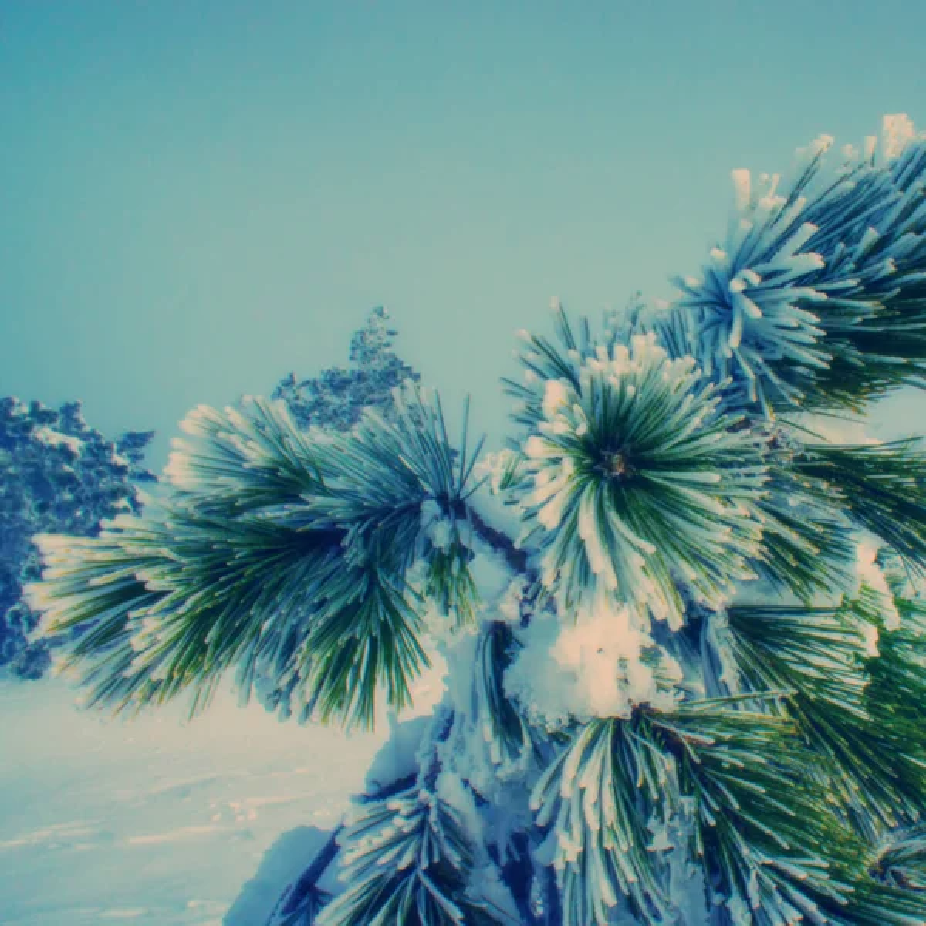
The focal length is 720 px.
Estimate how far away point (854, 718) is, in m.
0.368
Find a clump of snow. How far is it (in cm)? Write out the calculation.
Location: (590, 667)
Opposite edges: (505, 675), (676, 662)
Apparent size = sqrt((676 - 505)^2 + (675 - 662)^2) = 171 px
Real size: about 8.5 cm
Distance = focal length * real size / apparent size = 720 * 8.5 / 171 = 35.8 cm
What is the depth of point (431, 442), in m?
0.376
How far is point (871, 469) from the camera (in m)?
0.361
